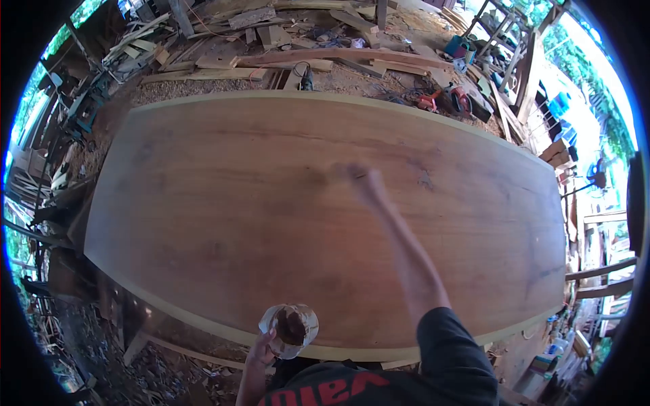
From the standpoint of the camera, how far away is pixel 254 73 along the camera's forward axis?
63.17 inches

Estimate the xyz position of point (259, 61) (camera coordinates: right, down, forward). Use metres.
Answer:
(-0.633, -1.378, 1.605)

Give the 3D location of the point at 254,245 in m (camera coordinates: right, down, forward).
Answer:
(-0.188, 0.112, 0.527)

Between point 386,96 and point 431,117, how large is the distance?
1.090 metres

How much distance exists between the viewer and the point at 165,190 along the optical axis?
57.6 cm

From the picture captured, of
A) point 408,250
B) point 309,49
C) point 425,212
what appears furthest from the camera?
point 309,49

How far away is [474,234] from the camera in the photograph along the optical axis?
561mm

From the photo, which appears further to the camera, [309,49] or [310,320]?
[309,49]

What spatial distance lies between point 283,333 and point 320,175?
0.445 metres

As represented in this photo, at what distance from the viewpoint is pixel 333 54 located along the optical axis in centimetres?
159.5

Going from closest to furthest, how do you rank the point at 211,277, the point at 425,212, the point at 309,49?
the point at 211,277, the point at 425,212, the point at 309,49

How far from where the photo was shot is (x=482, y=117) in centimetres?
138.8

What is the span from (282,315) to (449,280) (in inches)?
19.79

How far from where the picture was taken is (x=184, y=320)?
441 mm

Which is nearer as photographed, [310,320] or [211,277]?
[310,320]

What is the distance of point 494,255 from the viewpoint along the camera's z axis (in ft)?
1.763

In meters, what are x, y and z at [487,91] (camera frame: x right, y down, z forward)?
(1.946, -1.343, 1.653)

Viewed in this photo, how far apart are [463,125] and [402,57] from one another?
4.653ft

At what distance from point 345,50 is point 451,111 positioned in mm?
1152

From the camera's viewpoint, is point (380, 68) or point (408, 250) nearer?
point (408, 250)

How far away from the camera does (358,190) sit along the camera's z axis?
0.450m

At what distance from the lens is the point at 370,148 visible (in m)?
0.639

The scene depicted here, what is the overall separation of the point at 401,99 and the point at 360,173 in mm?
1510
